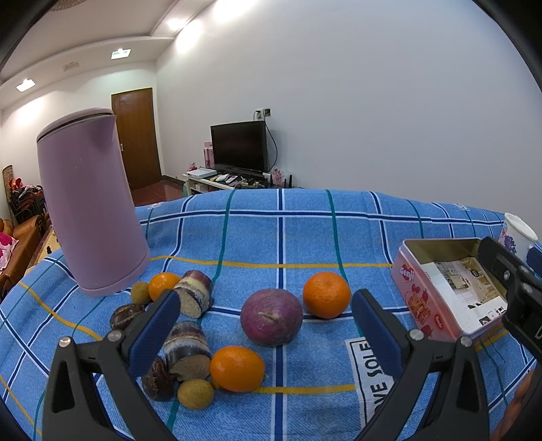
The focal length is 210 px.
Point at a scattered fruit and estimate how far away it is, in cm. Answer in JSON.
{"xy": [326, 293], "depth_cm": 17.8}
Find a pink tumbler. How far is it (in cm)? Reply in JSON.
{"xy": [97, 227], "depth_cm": 18.5}
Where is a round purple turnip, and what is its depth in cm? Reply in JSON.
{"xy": [271, 314], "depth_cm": 14.3}
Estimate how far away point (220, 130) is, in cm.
186.3
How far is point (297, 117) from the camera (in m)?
1.394
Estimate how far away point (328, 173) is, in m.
1.409
